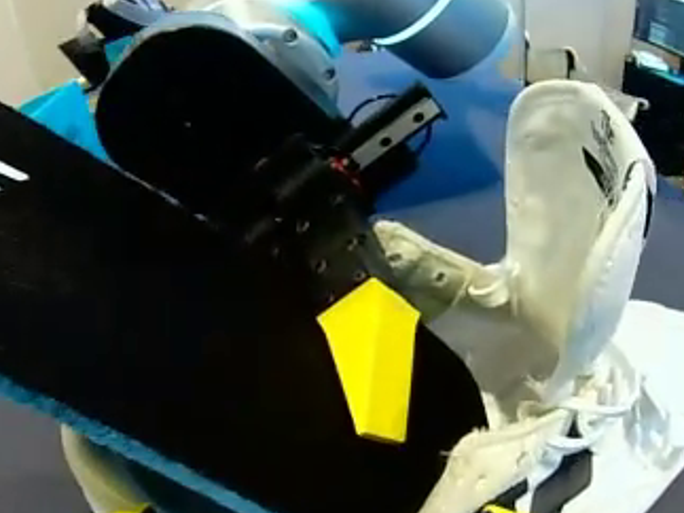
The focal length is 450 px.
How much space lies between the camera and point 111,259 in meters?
0.08

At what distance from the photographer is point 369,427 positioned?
99 mm

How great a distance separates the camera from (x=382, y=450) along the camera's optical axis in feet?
0.33

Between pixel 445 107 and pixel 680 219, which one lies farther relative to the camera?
pixel 445 107

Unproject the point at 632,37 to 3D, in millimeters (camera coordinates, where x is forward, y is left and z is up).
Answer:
(1926, -1612, 1331)

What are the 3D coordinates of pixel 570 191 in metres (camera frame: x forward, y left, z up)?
(0.124, -0.069, 0.022)

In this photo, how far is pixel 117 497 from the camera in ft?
0.33

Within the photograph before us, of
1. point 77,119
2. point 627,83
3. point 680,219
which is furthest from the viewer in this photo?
point 627,83

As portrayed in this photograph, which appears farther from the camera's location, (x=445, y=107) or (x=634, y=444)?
(x=445, y=107)

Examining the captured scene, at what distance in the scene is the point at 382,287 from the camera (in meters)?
0.12

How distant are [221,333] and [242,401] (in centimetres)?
1.5

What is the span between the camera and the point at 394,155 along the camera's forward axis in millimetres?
164

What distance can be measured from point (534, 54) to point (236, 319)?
2.25 meters

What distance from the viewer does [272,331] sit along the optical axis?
9.9cm

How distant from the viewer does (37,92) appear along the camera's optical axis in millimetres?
2028

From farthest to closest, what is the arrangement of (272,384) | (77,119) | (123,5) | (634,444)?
1. (123,5)
2. (77,119)
3. (634,444)
4. (272,384)

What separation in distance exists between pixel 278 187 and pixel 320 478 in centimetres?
10.3

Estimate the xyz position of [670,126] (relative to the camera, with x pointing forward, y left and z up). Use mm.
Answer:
(1846, -1719, 789)

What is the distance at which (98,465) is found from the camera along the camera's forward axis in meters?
0.10

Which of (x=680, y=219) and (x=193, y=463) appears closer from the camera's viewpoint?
(x=193, y=463)

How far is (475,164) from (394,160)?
29.9 cm

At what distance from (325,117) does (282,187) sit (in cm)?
3.3

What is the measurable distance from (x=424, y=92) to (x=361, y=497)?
13.1cm
